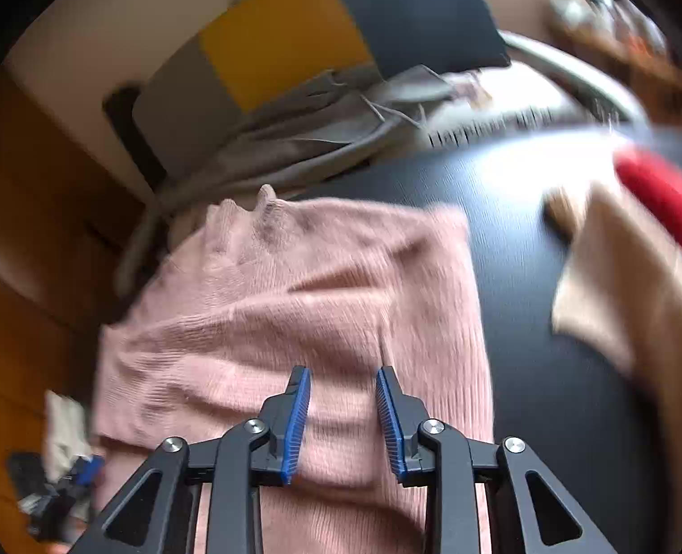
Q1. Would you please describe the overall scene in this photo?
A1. A crumpled pink knitted cloth lies on a dark surface in front of the gripper. Behind it is a chair with a grey, yellow and dark backrest and some grey fabric draped on it. Beige and red items are at the right, and brown wood-like panels are at the left.

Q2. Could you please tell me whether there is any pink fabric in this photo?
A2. Yes, there is a piece of pink fabric in view.

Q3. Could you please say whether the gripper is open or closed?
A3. It is open.

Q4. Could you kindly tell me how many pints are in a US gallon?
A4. Eight pints.

Q5. How far is the point near x=297, y=134 from where the picture was taken (inches)? Number only.
A5. 21.5

